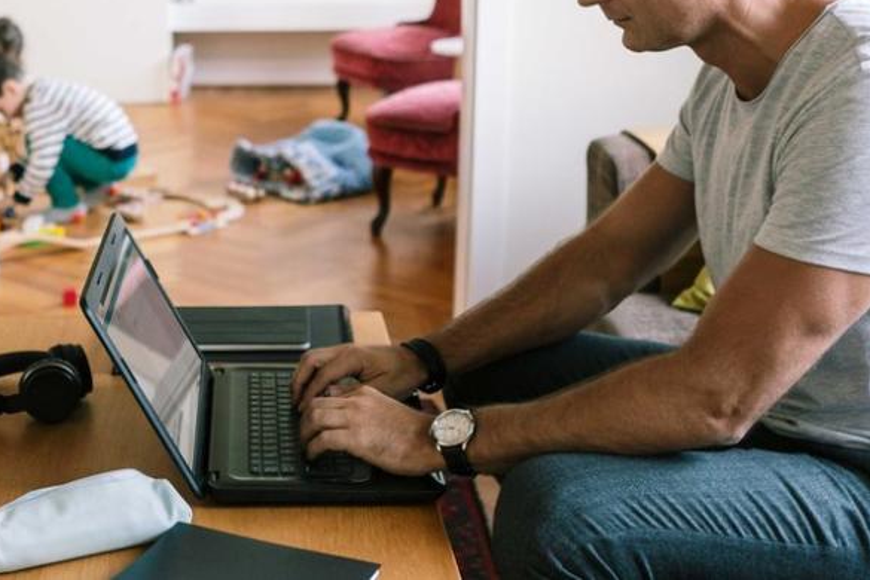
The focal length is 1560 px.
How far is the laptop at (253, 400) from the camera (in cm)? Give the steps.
Edge pixels: (106, 227), (437, 499)
Actual span ≈ 43.5 cm
Apparent span = √((437 - 106)² + (499 - 227)²) = 428 px
Distance from the camera = focal length × actual span / apparent span = 1560 × 43.5 / 428 = 158.6 cm
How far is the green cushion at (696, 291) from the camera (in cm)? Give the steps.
Edge pixels: (709, 269), (674, 308)
Actual span ≈ 8.7 cm
Apparent span = √((709 - 674)² + (308 - 269)²) = 52 px
Distance from the camera = focal length × actual span / apparent span = 1560 × 8.7 / 52 = 261.0 cm
